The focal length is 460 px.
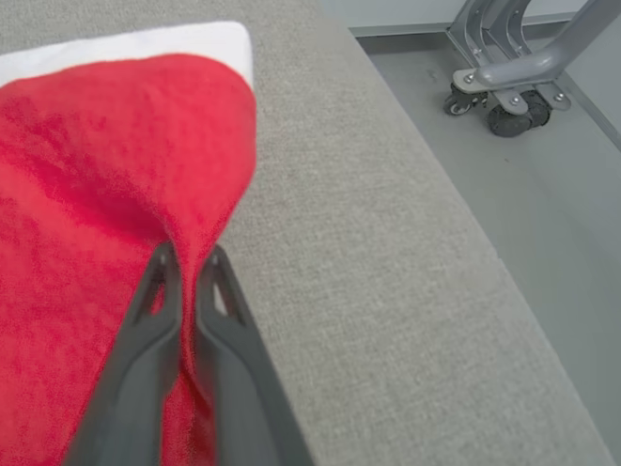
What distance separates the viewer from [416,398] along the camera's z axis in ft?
0.604

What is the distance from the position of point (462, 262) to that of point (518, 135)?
0.666m

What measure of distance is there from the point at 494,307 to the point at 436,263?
29 mm

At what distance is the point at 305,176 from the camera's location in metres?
0.224

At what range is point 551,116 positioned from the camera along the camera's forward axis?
2.827ft

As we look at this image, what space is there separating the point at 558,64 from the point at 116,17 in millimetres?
778

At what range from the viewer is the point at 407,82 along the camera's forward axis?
820 millimetres

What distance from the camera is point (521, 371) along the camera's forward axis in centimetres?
20.6

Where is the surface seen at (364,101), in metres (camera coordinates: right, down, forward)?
(0.029, -0.074, 0.272)

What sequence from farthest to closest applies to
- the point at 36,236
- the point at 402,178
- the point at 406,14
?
the point at 406,14
the point at 402,178
the point at 36,236

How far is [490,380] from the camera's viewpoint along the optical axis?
0.653 feet

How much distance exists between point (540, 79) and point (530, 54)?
0.089 m

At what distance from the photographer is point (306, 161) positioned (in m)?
0.230

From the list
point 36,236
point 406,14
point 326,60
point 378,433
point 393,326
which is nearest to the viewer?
point 36,236

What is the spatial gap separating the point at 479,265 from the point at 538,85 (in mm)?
720

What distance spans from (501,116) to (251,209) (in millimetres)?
718

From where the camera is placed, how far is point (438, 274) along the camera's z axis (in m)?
0.220

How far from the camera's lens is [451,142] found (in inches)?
30.68

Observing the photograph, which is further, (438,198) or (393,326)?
(438,198)

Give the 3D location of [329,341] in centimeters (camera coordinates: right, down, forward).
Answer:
(0.7, 4.2, 18.4)

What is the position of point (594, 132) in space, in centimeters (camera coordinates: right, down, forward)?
(43.4, -15.7, 83.0)

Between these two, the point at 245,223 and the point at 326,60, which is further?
the point at 326,60

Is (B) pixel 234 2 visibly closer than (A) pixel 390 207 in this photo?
No
